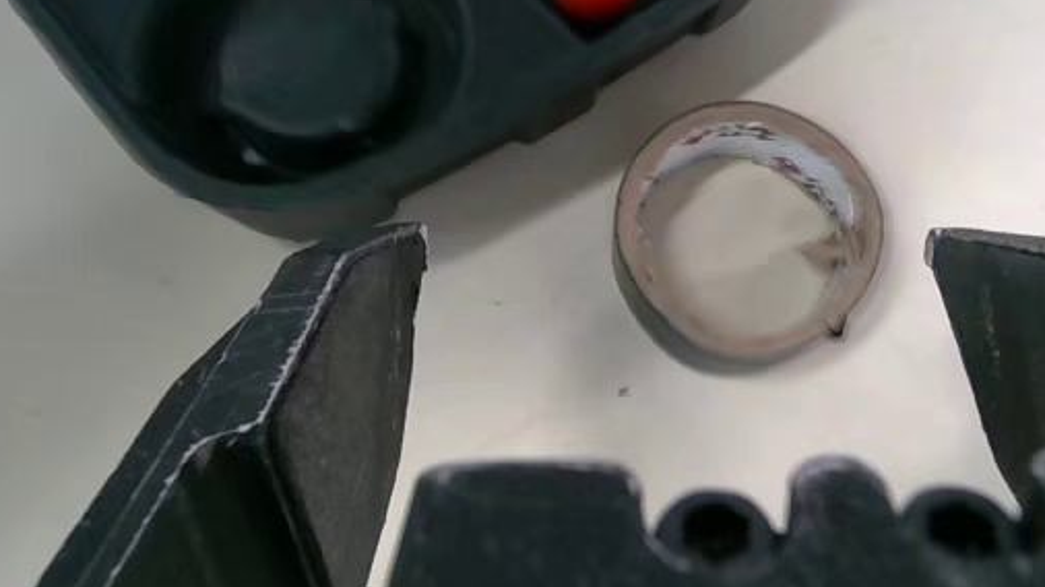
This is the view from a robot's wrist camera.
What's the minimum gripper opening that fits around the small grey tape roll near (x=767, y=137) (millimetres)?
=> Measured across, the small grey tape roll near (x=767, y=137) comes to 50 millimetres.
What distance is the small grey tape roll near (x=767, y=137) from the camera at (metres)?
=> The camera is separated from the small grey tape roll near (x=767, y=137) by 0.155 metres.
